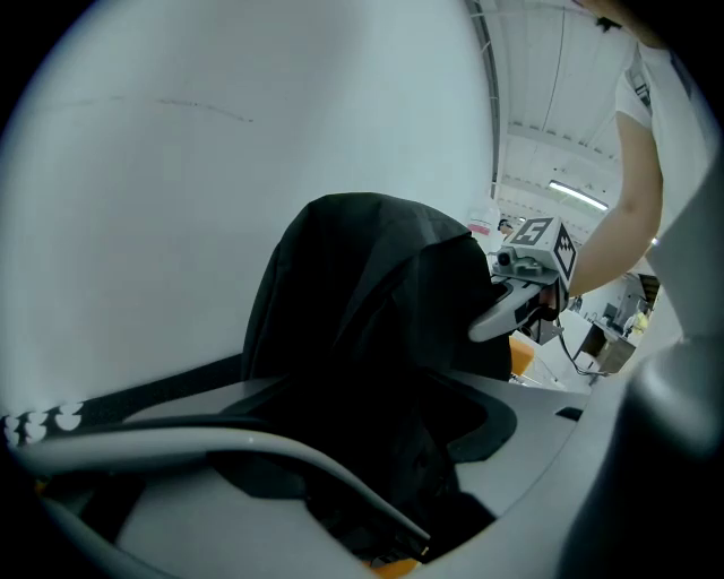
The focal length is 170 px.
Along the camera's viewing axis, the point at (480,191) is 62 in out.
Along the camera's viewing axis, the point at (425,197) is 20 in out.
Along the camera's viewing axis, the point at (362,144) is 10 in out.
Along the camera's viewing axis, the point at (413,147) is 14 in out.
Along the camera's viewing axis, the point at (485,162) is 57 in out.
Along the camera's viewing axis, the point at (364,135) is 9 in out.
